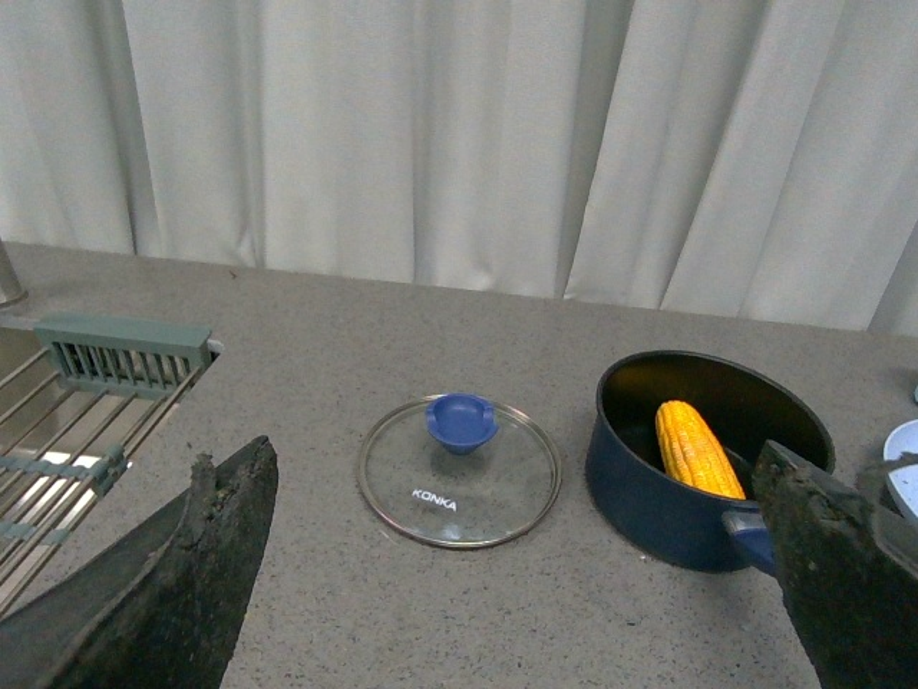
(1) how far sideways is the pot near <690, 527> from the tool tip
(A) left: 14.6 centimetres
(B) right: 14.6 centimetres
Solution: (B) right: 14.6 centimetres
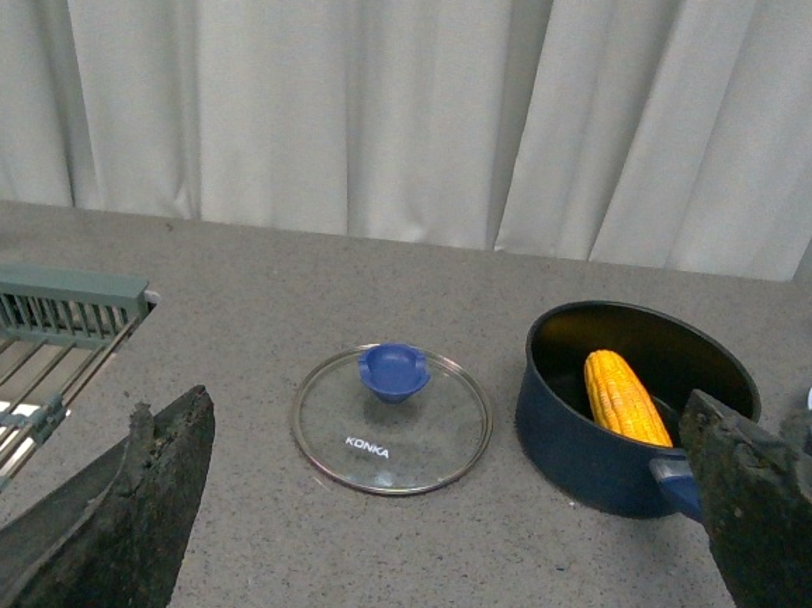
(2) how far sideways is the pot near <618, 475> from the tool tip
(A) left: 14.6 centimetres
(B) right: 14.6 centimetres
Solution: (B) right: 14.6 centimetres
